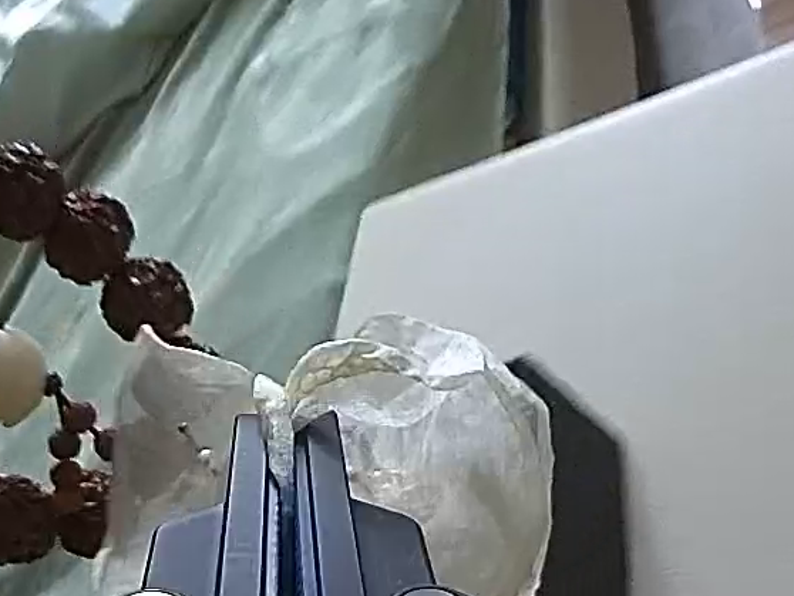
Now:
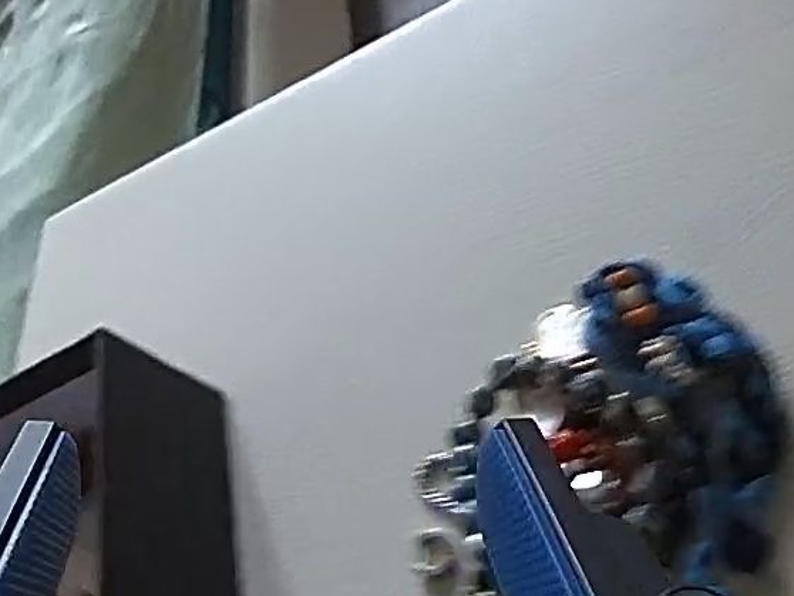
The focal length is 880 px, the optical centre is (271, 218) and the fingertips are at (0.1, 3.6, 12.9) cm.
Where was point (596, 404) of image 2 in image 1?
out of view
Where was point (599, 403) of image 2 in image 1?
out of view
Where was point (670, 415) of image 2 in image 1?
out of view
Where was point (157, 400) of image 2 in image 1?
[569, 441]
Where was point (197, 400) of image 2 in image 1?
[597, 446]
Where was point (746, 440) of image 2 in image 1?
out of view
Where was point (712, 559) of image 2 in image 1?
out of view
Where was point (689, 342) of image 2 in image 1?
out of view
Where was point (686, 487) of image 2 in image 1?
out of view
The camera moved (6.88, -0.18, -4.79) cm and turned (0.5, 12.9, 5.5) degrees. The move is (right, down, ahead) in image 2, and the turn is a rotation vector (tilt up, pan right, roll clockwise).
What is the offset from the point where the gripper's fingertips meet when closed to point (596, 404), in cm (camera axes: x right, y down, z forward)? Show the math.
Match in image 1: out of view, so can't triangulate
Estimated depth: about 19.4 cm
Right of the camera: about 7.7 cm
Down from the camera: about 4.4 cm
Offset = (right, down, depth) - fingertips = (7.7, 4.4, 19.4) - (0.1, 3.6, 12.9) = (7.6, 0.8, 6.5) cm
Is that point where the fingertips would close? no
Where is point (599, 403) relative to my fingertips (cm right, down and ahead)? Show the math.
Match in image 1: out of view, so can't triangulate
Estimated depth: about 19.3 cm
Right of the camera: about 7.7 cm
Down from the camera: about 4.3 cm
Offset = (right, down, depth) - fingertips = (7.7, 4.3, 19.3) - (0.1, 3.6, 12.9) = (7.6, 0.7, 6.4) cm
Is that point where the fingertips would close? no
